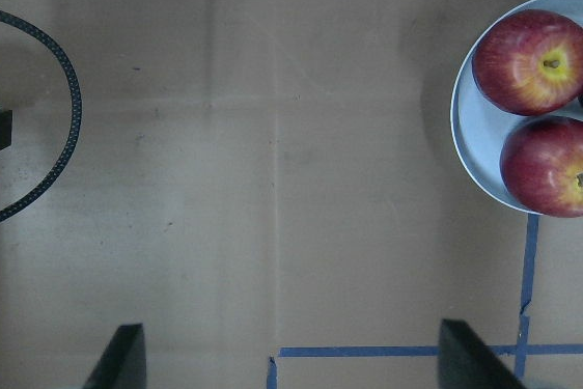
Going by the hand-eye camera, the hand must shift toward the plate @ (482,128) up.
Seen from the camera, the plate @ (482,128) lies at a depth of 404 millimetres.
Compared with the jaws, the plate @ (482,128) is off to the right.
